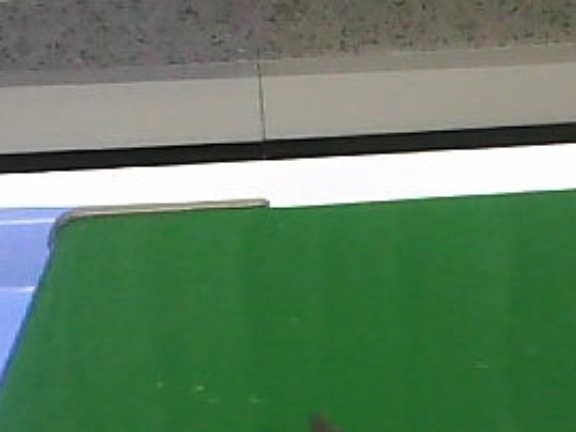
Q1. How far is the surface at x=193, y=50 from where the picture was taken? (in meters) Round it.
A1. 0.54 meters

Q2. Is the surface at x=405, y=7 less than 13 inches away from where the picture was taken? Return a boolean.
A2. False

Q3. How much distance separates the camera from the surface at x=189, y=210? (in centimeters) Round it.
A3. 38 centimeters

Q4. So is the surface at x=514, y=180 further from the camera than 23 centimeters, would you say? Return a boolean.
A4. True

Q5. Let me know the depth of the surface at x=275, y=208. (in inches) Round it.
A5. 15 inches

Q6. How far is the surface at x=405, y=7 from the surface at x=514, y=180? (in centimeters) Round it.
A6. 10 centimeters

